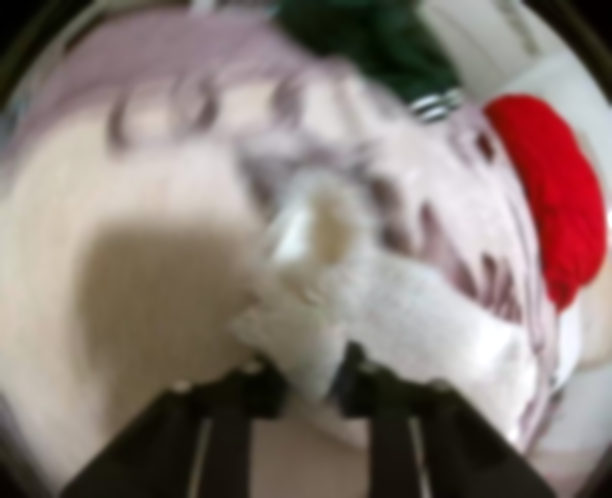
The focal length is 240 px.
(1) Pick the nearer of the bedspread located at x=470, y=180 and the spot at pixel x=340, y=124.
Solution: The spot at pixel x=340, y=124
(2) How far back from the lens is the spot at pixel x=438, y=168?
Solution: 22.6 cm
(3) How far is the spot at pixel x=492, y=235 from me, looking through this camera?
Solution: 24.7 cm
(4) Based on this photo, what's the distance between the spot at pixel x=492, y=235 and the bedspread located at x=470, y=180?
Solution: 8.1 cm
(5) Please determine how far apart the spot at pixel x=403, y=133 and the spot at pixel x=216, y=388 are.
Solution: 26.9 cm
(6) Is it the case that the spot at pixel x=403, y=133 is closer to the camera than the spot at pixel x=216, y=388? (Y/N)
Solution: N
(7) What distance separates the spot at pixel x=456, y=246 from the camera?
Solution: 20.0 cm
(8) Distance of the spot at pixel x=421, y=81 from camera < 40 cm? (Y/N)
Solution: Y
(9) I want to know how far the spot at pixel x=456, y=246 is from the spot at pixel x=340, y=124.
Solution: 15.9 cm
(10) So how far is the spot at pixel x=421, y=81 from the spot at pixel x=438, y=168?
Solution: 15.8 cm
